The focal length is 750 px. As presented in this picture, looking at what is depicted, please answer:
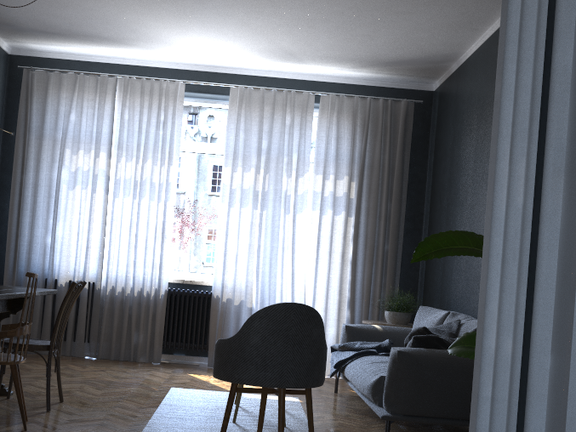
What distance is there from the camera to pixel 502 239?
2.87 feet

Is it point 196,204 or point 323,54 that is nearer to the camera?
point 323,54

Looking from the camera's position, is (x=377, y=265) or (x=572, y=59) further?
(x=377, y=265)

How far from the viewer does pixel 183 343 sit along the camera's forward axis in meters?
7.30

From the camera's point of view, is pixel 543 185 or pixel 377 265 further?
pixel 377 265

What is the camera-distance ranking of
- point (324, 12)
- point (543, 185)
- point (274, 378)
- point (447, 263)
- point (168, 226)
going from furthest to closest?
1. point (168, 226)
2. point (447, 263)
3. point (324, 12)
4. point (274, 378)
5. point (543, 185)

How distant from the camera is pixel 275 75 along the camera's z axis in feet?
25.3

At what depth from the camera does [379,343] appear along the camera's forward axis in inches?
221

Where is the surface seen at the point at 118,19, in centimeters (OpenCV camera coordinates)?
(-144, -166, 646)

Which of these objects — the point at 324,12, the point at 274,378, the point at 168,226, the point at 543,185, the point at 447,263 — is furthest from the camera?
the point at 168,226

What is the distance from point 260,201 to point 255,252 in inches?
19.8

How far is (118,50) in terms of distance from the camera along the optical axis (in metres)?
7.37

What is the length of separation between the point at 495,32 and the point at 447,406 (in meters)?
3.11

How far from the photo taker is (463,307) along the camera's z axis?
6.04 meters

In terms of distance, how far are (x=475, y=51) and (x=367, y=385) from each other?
3226mm

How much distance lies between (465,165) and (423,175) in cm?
135

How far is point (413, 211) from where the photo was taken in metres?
7.69

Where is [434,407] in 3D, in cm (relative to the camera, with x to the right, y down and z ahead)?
(81, 106, 413)

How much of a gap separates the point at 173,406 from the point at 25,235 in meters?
3.10

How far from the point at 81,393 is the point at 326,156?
3.41 meters

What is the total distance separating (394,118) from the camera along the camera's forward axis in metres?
7.59

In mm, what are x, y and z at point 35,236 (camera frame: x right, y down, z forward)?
(-2476, 204, 7317)

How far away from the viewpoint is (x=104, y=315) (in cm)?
722
